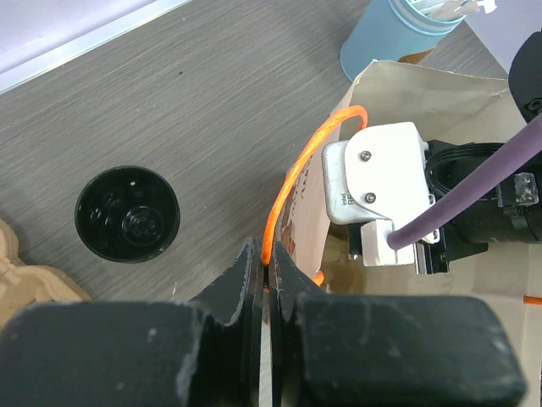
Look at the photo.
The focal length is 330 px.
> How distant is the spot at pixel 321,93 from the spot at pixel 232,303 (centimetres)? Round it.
48 centimetres
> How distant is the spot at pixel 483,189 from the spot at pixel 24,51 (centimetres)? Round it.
55 centimetres
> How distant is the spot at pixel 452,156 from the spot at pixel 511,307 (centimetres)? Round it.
11 centimetres
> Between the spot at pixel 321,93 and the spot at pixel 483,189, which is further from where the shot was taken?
the spot at pixel 321,93
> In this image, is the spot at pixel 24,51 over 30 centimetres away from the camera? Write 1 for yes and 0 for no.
1
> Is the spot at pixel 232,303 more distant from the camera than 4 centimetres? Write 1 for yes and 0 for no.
1
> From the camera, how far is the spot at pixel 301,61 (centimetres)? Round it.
51 centimetres
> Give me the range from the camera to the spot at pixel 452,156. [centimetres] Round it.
20 centimetres
